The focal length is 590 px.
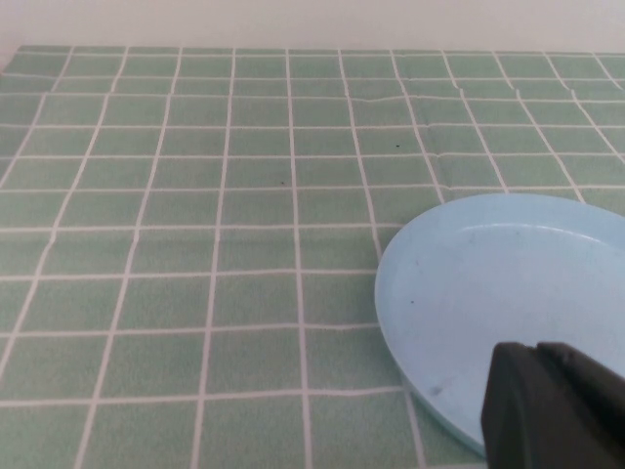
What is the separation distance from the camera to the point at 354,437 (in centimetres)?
26.0

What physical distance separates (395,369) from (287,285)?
3.03 inches

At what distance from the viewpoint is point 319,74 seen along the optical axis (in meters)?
0.51

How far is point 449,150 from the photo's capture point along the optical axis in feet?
1.40

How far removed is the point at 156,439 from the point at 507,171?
28.4 cm

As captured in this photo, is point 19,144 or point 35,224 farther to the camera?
point 19,144

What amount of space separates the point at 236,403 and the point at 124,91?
311mm

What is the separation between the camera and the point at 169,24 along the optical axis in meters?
0.52

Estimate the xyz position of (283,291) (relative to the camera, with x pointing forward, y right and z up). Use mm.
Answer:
(324, -17, -29)

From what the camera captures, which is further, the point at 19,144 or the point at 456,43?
the point at 456,43

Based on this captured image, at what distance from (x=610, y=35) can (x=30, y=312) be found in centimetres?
53.2

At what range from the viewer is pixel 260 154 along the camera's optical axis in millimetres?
421

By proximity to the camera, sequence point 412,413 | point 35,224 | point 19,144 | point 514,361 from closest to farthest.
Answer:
point 514,361
point 412,413
point 35,224
point 19,144

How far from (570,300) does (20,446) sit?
0.917 feet

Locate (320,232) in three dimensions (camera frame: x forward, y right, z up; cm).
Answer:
(36.0, 0.4, 0.4)

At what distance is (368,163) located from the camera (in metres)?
0.41

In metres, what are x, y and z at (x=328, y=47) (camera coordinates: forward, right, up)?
(0.542, 0.013, 0.174)

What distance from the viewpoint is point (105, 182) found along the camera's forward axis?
1.309ft

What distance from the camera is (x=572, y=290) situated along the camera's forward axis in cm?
32.8

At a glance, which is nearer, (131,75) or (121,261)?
(121,261)

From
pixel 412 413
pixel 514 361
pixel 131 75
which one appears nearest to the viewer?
pixel 514 361

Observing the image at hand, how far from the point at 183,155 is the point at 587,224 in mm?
270

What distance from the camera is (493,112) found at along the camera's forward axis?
470 mm
